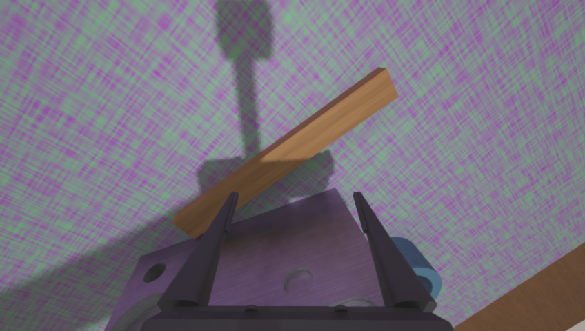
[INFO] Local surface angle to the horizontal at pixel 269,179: 0°
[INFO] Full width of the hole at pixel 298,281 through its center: 1 in
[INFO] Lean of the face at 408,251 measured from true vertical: 0°
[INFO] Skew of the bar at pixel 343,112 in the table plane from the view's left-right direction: 35°
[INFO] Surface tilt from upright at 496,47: 90°
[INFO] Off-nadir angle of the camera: 28°
